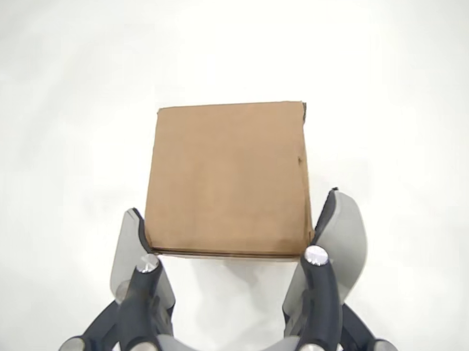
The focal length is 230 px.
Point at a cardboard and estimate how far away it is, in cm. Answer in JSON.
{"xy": [229, 184], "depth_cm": 11.0}
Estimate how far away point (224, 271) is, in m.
0.192
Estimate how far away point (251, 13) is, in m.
0.236
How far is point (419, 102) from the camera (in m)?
0.191
